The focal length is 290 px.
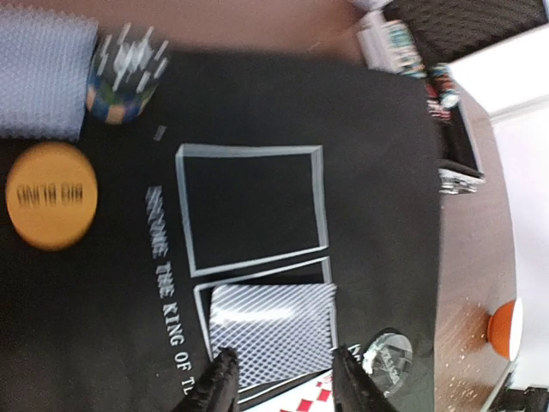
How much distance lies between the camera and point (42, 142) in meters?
0.106

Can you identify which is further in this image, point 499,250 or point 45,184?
point 499,250

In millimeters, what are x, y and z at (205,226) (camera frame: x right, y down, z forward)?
(-43, 6, 156)

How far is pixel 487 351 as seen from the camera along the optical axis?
0.415 meters

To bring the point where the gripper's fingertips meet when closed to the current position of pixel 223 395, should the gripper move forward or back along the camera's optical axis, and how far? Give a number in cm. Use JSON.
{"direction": "back", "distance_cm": 1.7}

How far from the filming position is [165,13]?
0.523 ft

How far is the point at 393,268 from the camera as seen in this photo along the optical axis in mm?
226

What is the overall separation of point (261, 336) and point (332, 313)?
0.199 ft

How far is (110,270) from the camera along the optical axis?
4.85 inches

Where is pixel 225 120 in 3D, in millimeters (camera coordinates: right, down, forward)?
(-36, -59, 172)

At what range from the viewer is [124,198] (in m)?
0.133

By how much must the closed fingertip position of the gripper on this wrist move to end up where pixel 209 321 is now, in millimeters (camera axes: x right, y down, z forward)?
(-41, 7, 55)

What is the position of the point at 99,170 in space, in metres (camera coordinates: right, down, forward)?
(-0.094, -0.023, 0.127)

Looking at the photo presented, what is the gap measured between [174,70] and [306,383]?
22.4cm

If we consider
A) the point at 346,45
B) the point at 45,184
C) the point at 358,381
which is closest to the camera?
the point at 358,381

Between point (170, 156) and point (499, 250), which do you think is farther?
point (499, 250)

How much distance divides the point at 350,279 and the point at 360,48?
0.258 metres

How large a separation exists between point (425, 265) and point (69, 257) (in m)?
0.266

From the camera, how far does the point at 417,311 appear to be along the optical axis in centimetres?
24.1

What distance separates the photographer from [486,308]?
0.418m

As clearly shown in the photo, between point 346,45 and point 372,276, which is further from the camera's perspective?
point 346,45

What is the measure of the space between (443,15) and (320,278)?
1.219ft

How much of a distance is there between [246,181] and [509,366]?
83.9 cm

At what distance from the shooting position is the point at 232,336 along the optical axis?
0.503 feet

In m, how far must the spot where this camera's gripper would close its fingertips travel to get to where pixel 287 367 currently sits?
0.090

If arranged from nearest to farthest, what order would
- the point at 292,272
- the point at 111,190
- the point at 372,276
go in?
the point at 111,190
the point at 292,272
the point at 372,276

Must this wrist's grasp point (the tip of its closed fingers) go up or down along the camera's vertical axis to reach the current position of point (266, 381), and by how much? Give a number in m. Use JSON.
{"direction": "down", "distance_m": 0.052}
